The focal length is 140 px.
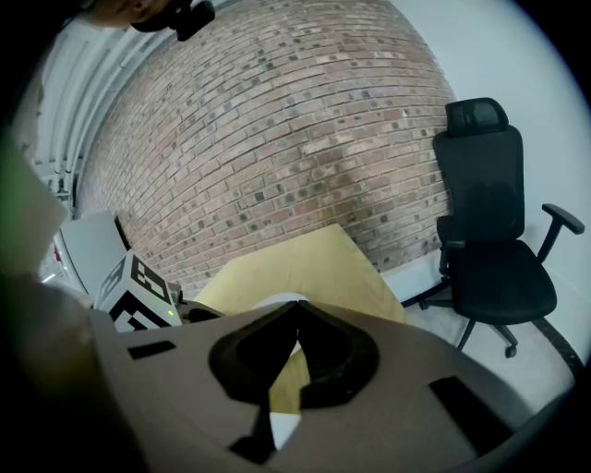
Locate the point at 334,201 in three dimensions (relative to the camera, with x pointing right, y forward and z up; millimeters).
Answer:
(171, 614, 136)

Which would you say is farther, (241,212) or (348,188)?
(241,212)

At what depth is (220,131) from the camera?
525 mm

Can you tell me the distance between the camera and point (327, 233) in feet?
1.852

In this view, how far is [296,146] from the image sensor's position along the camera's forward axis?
545 millimetres

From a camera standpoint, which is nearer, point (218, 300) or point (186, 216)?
point (218, 300)

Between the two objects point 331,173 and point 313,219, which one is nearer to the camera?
point 331,173

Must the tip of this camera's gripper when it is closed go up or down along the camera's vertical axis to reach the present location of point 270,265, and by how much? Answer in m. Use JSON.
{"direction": "down", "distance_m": 0.068}

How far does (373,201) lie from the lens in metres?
0.602

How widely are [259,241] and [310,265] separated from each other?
0.392 metres

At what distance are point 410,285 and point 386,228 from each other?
1.410 ft

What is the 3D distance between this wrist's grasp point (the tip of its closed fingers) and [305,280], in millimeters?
233

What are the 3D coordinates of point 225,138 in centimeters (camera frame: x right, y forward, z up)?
(-33.4, 53.6, 43.8)

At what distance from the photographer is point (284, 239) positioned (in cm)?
68.7

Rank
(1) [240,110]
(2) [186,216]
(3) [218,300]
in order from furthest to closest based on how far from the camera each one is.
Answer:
(2) [186,216] → (1) [240,110] → (3) [218,300]

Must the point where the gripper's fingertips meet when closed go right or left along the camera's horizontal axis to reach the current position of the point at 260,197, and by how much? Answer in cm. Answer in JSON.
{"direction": "left", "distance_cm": 16.2}

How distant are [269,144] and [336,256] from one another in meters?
0.535

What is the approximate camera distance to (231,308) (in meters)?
0.319

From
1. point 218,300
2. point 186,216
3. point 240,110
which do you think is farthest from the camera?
point 186,216

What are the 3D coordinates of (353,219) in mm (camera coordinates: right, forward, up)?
(268, 636, 59)

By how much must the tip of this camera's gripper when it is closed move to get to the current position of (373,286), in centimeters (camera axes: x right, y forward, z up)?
(14.6, 11.9, -4.8)

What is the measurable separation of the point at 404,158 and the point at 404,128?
0.150 metres

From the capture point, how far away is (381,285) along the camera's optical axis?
220mm

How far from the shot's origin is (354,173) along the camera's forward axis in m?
0.568

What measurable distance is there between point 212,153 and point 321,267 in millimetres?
698

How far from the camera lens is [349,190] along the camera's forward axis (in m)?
0.594

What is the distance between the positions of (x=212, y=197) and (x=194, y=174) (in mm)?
166
